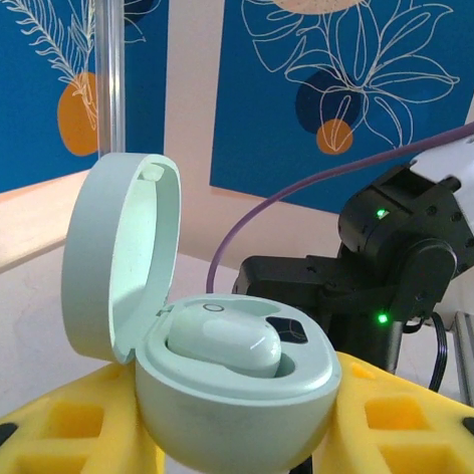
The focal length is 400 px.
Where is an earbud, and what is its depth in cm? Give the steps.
Location: (208, 332)
Endpoints: (172, 322), (280, 354)
Apparent size = √((280 − 172)² + (354 − 322)²) = 113 px
True size ≈ 2.0 cm
Distance from the camera = focal length × true size ÷ apparent size = 400 × 2.0 ÷ 113 = 7.1 cm
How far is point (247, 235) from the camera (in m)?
0.806
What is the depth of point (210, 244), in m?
0.849
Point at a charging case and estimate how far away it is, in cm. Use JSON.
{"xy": [224, 421], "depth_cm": 6.0}
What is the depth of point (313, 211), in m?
0.733
